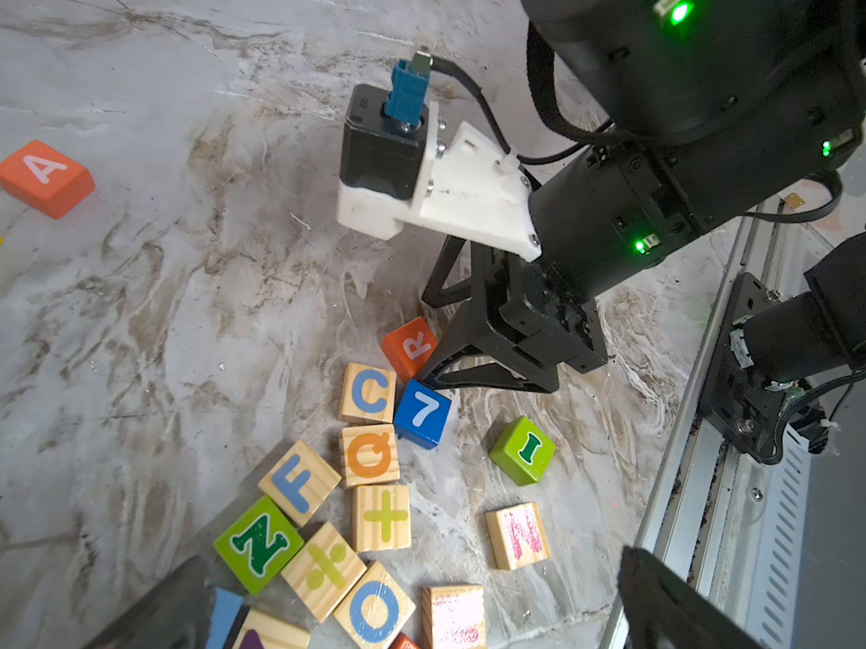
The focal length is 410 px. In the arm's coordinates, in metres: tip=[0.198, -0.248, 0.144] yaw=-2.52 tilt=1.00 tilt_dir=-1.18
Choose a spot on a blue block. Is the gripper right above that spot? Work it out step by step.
Blue block: at (421, 413)
Going straight down, the gripper lands at: (336, 574)
Offset right in the picture ≈ 0.042 m
Offset up in the picture ≈ 0.078 m
Picture right, in the arm's axes = (cos(yaw), sin(yaw)) = (cos(-2.52), sin(-2.52)) = (-0.813, -0.582)
Picture up, in the arm's axes = (-sin(yaw), cos(yaw)) = (0.582, -0.813)
Move = offset right * picture right + offset up * picture up = 0.042 * (-0.813, -0.582) + 0.078 * (0.582, -0.813) = (0.011, -0.088) m
New position = tip + move = (0.198, -0.248) + (0.011, -0.088) = (0.209, -0.336) m
Length of the move = sqrt(0.011^2 + (-0.088)^2) = 0.089 m
Lined up (within 0.02 m)? 0.089 >= 0.02, so no
